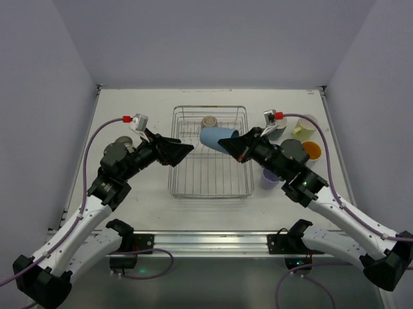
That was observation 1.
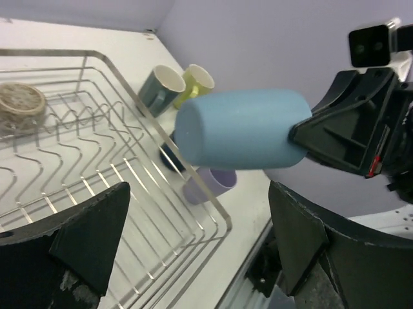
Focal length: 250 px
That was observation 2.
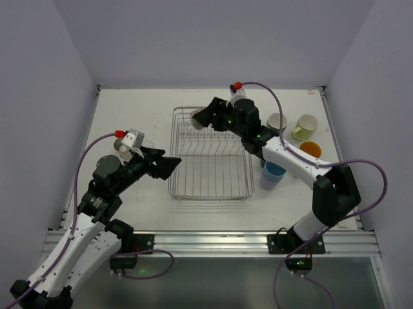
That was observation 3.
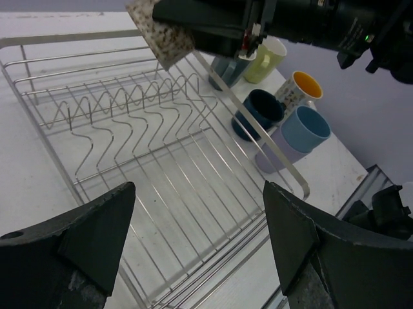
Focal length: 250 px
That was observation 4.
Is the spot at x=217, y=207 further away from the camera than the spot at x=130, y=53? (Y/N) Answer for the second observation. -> N.
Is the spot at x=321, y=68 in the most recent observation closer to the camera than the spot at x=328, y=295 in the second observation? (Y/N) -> N.
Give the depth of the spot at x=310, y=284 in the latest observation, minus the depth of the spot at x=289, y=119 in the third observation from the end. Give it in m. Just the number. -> -0.120
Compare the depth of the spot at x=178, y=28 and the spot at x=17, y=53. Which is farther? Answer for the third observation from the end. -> spot at x=178, y=28
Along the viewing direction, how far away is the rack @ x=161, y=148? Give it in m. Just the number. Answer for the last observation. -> 0.467
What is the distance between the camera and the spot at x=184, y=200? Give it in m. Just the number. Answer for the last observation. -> 0.434
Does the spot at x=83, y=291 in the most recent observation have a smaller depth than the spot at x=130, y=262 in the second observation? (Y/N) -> Y.
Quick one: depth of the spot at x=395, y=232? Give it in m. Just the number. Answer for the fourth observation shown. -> 0.444
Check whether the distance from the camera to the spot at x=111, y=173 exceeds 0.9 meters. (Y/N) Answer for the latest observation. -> N.
